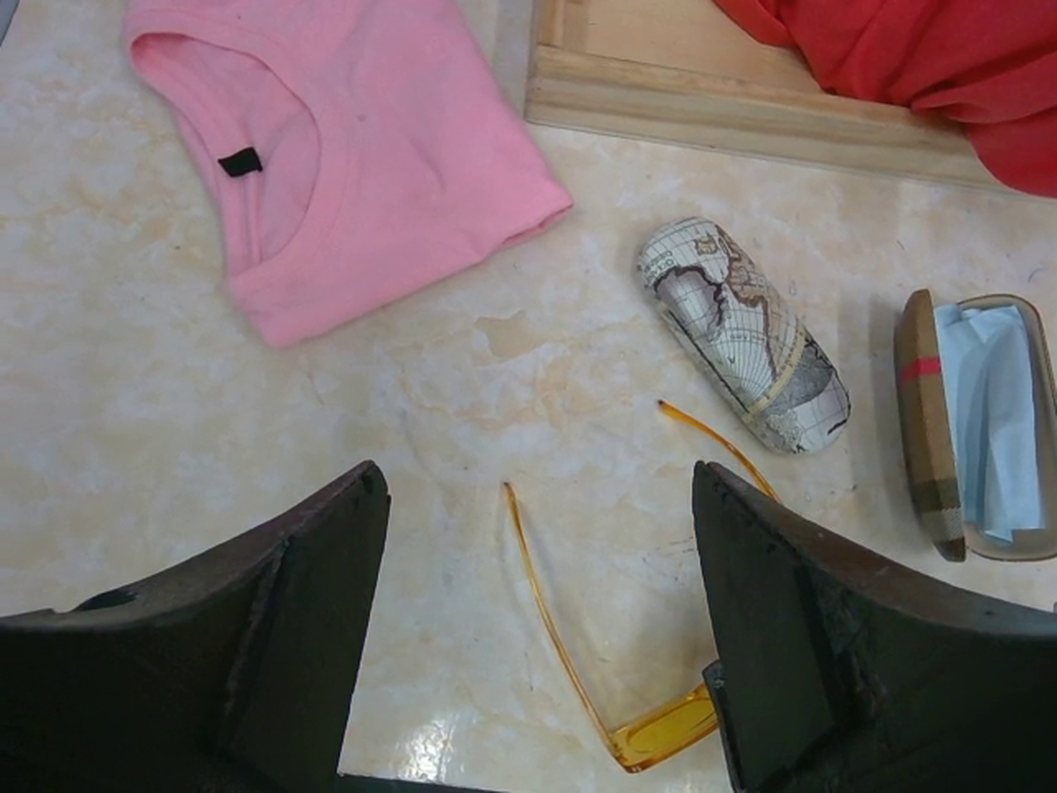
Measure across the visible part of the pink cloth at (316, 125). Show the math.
Physical size ≈ 17.9 cm
Edges: (203, 177), (480, 51)
Size in the image = √((480 − 203)² + (177 − 51)²) = 304 px
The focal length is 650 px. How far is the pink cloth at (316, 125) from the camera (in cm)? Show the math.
Depth = focal length × physical size ÷ size in the image = 650 × 17.9 ÷ 304 = 38.3 cm
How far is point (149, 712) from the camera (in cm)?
6.1
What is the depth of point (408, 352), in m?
0.372
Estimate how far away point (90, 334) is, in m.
0.348
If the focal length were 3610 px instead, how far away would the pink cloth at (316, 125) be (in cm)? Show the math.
Depth = focal length × physical size ÷ size in the image = 3610 × 17.9 ÷ 304 = 212.6 cm
